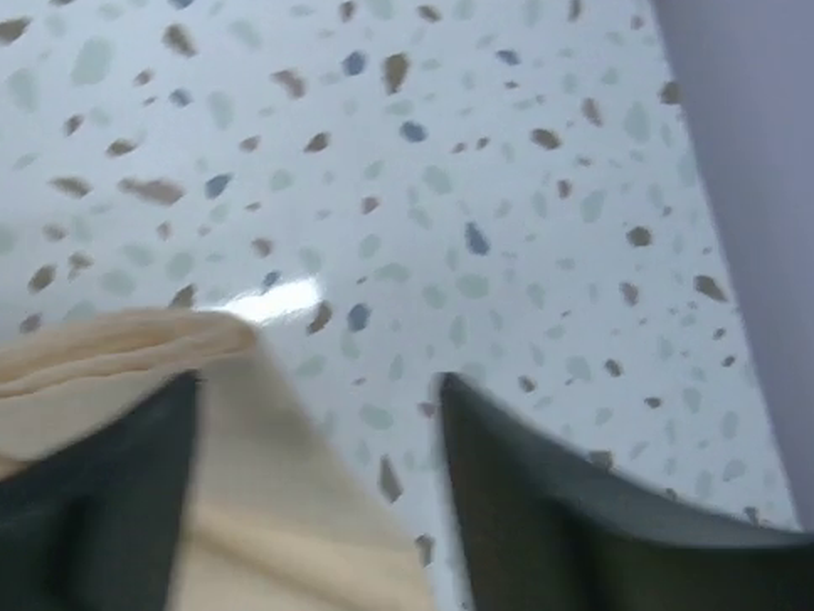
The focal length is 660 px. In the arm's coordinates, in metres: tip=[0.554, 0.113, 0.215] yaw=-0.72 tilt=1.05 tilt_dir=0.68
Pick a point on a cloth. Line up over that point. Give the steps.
Cloth: at (303, 601)
Spot straight below the gripper: (207, 398)
Error right in the image ≈ 0.053 m
Error up in the image ≈ -0.104 m
Image right, in the arm's axes = (cos(yaw), sin(yaw)) = (cos(-0.72), sin(-0.72)) = (0.752, -0.659)
Image up, in the arm's axes = (-sin(yaw), cos(yaw)) = (0.659, 0.752)
Move = error right × image right + error up × image up = 0.053 × (0.752, -0.659) + (-0.104) × (0.659, 0.752) = (-0.029, -0.113) m
Goal = tip + move = (0.554, 0.113) + (-0.029, -0.113) = (0.525, 0.000) m
Length of the move = √((-0.029)² + (-0.113)²) = 0.117 m
Already lined up (within 0.02 m)? 0.117 ≥ 0.02, so no
